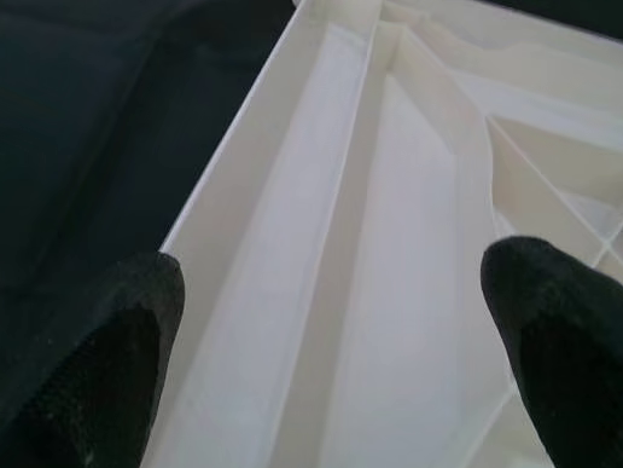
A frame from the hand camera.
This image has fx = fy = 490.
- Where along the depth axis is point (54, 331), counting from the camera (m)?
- About 0.07 m from the camera.
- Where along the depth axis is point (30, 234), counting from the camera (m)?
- About 0.18 m from the camera.
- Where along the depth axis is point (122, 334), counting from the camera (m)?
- About 0.07 m from the camera.
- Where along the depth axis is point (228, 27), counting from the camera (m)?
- About 0.30 m from the camera.
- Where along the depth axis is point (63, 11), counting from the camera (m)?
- About 0.27 m from the camera.
